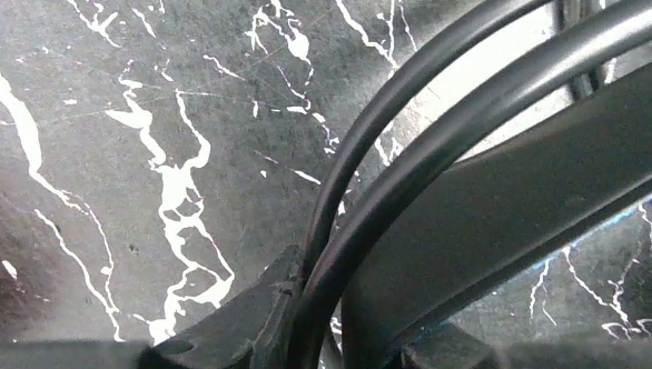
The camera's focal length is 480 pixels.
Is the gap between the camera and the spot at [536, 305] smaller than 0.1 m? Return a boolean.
false
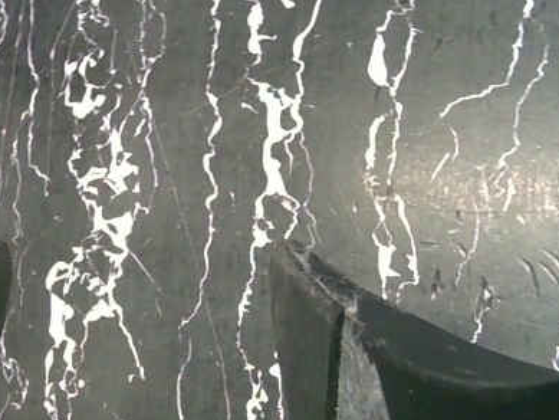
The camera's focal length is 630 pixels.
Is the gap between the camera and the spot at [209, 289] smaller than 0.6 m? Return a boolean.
true
